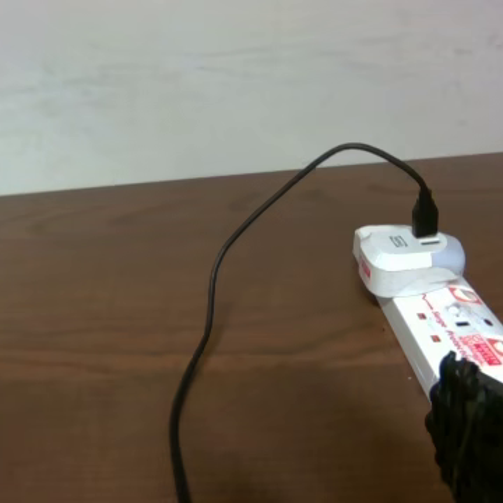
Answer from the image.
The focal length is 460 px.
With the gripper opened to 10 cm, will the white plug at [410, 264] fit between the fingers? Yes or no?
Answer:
yes
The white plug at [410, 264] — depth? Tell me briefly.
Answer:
The white plug at [410, 264] sits 31.7 cm from the camera.
